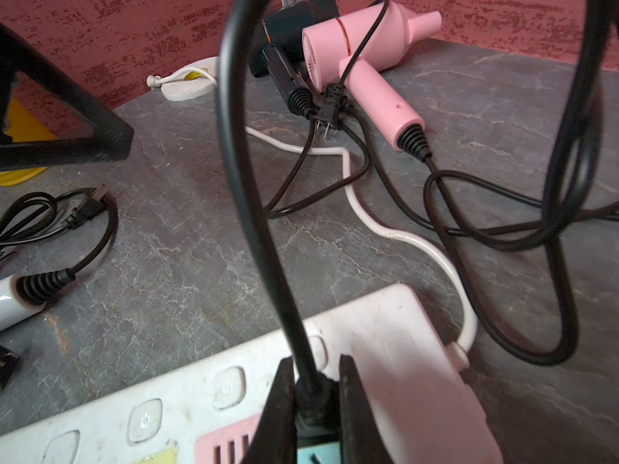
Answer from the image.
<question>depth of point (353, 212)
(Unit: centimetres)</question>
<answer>Looks like 21.2 centimetres.</answer>
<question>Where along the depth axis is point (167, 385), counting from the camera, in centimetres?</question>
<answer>I'd say 13.7 centimetres.</answer>
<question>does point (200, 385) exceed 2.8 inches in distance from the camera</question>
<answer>yes</answer>
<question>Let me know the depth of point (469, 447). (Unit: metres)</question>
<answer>It's 0.098 metres away.</answer>
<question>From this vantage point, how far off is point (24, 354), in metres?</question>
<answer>Roughly 0.205 metres from the viewpoint.</answer>
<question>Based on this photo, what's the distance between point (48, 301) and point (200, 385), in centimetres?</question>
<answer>Somewhere around 19.6 centimetres.</answer>
